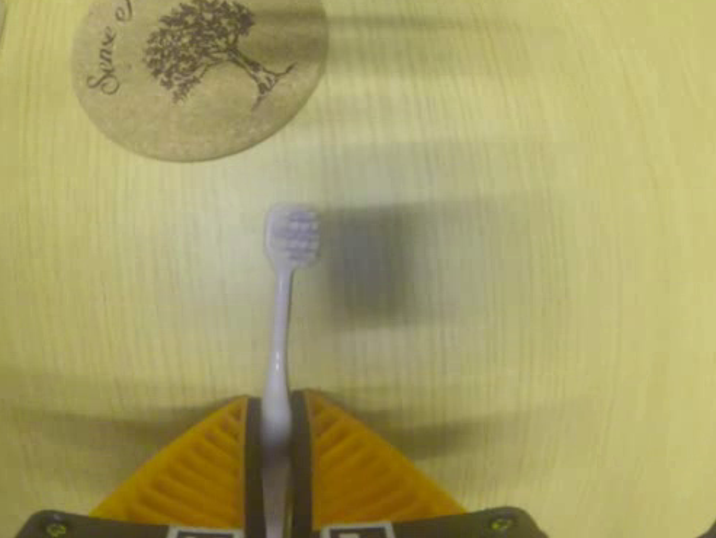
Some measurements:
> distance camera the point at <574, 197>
Roughly 15.4cm from the viewpoint.
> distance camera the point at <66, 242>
Roughly 13.5cm from the viewpoint.
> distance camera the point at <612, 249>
Roughly 15.7cm from the viewpoint.
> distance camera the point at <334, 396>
Roughly 14.9cm from the viewpoint.
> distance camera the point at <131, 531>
Roughly 6.5cm from the viewpoint.
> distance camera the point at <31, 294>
Roughly 13.5cm from the viewpoint.
